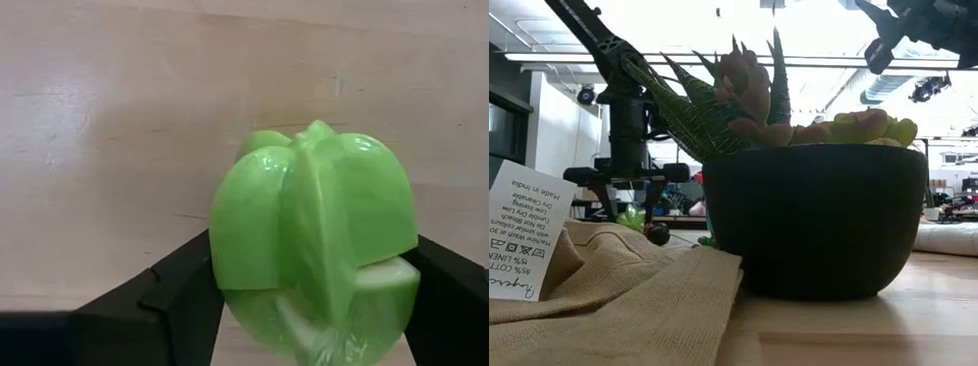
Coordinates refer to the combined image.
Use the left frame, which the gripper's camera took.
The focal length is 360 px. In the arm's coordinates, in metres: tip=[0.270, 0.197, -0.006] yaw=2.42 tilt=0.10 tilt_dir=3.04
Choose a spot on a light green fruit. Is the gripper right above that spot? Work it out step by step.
Light green fruit: pixel (311, 243)
Where the gripper would land: (312, 242)
Offset right in the picture ~ -0.005 m
Offset up in the picture ~ 0.014 m
Picture right, in the arm's axes = (cos(yaw), sin(yaw)) = (cos(2.42), sin(2.42)) = (-0.751, 0.661)
Picture up, in the arm's axes = (-sin(yaw), cos(yaw)) = (-0.661, -0.751)
Move = offset right * picture right + offset up * picture up = -0.005 * (-0.751, 0.661) + 0.014 * (-0.661, -0.751) = (-0.005, -0.014) m
Goal = tip + move = (0.270, 0.197) + (-0.005, -0.014) = (0.265, 0.183) m
Length of the move = sqrt((-0.005)**2 + (-0.014)**2) = 0.015 m
Lined up (within 0.02 m)? 0.015 < 0.02, so yes
